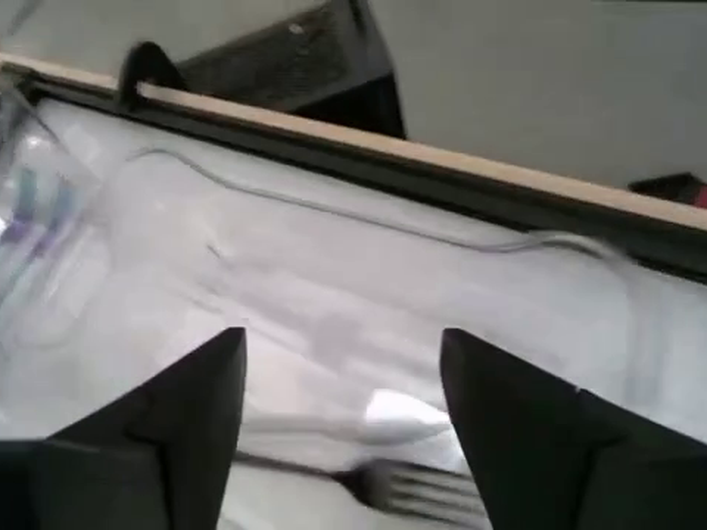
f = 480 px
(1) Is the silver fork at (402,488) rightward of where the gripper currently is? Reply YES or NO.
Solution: YES
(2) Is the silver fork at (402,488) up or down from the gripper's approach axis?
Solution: down
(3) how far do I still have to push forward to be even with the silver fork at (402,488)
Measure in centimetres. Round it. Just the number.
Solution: 10
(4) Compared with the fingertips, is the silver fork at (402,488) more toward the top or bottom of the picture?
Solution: bottom
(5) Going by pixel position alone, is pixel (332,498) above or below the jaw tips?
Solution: below
